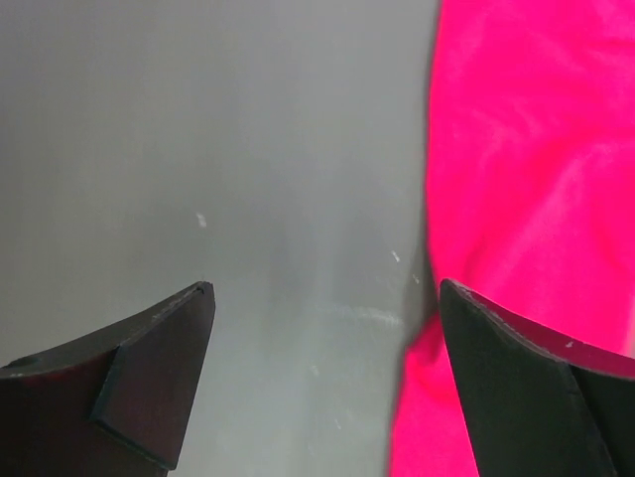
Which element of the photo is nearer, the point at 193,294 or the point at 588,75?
the point at 193,294

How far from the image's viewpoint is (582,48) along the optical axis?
0.937 ft

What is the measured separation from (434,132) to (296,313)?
0.514 ft

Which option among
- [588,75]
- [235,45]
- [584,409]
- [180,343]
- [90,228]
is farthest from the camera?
[588,75]

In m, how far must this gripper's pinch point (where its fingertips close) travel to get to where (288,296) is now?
0.104

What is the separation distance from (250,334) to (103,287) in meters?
0.090

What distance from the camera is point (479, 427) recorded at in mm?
110

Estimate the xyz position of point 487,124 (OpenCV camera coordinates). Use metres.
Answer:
(0.115, -0.079, 0.267)

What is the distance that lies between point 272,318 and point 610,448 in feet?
0.659

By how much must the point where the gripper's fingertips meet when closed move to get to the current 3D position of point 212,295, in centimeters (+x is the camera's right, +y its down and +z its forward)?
(-4.3, 0.3, 0.1)

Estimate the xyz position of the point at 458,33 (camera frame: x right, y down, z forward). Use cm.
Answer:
(9.6, -14.5, 27.2)

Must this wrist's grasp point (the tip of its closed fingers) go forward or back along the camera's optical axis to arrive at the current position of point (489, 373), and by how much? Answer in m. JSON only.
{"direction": "back", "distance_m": 0.047}

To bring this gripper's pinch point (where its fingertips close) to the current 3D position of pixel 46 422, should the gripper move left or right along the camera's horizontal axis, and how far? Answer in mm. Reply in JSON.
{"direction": "left", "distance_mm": 46}

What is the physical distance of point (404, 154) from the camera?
0.269 meters

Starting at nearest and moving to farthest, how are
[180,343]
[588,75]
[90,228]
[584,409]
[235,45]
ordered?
[584,409]
[180,343]
[90,228]
[235,45]
[588,75]

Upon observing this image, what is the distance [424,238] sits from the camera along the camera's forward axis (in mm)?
272

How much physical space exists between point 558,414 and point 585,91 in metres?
0.298

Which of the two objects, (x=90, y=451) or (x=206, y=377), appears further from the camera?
(x=206, y=377)

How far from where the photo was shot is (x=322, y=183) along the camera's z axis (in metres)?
0.255

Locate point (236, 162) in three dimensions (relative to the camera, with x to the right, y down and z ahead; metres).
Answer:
(-0.054, -0.048, 0.242)

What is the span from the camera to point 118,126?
0.226 metres

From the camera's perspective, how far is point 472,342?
0.114m

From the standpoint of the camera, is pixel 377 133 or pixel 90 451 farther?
pixel 377 133

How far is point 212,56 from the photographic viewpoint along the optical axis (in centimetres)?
23.9

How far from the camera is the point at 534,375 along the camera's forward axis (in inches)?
3.16

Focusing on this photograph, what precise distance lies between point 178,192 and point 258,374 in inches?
4.83

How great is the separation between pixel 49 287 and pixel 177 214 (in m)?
0.081
